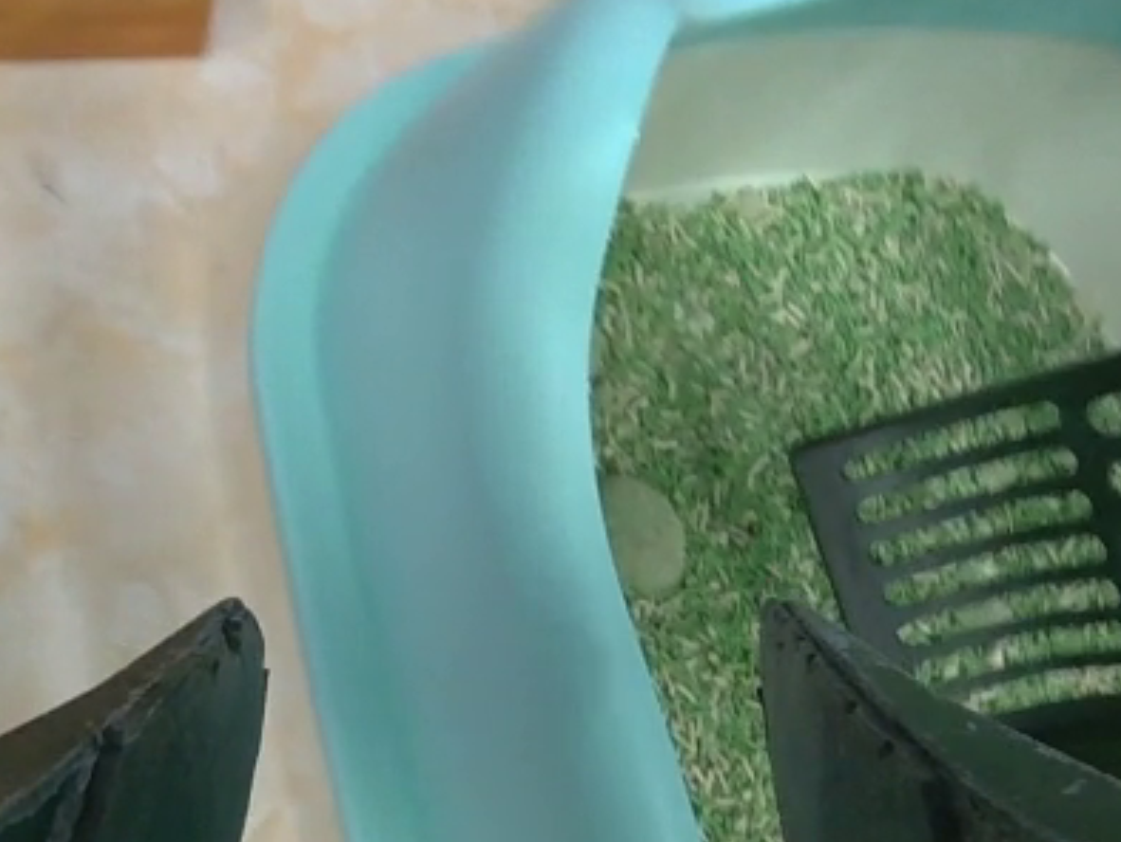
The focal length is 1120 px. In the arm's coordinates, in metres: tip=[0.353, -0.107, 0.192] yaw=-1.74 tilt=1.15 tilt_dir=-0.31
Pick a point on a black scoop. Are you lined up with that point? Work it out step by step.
Black scoop: at (1105, 558)
Spot straight below the gripper: (412, 672)
Error right in the image ≈ 0.152 m
Error up in the image ≈ 0.028 m
Image right, in the arm's axes = (cos(yaw), sin(yaw)) = (cos(-1.74), sin(-1.74)) = (-0.168, -0.986)
Image up, in the arm's axes = (-sin(yaw), cos(yaw)) = (0.986, -0.168)
Move = error right × image right + error up × image up = 0.152 × (-0.168, -0.986) + 0.028 × (0.986, -0.168) = (0.002, -0.155) m
Goal = tip + move = (0.353, -0.107) + (0.002, -0.155) = (0.355, -0.262) m
Distance to move = √(0.002² + (-0.155)²) = 0.155 m
Lined up (within 0.02 m)? 0.155 ≥ 0.02, so no
